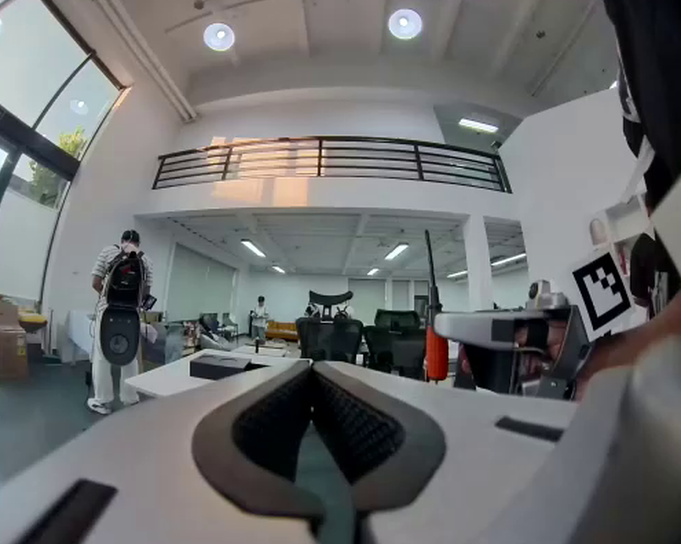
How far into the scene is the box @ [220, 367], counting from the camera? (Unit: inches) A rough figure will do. 29 in.
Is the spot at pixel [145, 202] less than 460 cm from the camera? Yep.
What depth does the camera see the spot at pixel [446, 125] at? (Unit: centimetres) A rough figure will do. 396 cm.
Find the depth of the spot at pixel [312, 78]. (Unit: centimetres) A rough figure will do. 307 cm.
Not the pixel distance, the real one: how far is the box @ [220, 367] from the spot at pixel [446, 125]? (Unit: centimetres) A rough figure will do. 576 cm.
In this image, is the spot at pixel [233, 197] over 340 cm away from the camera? Nope.
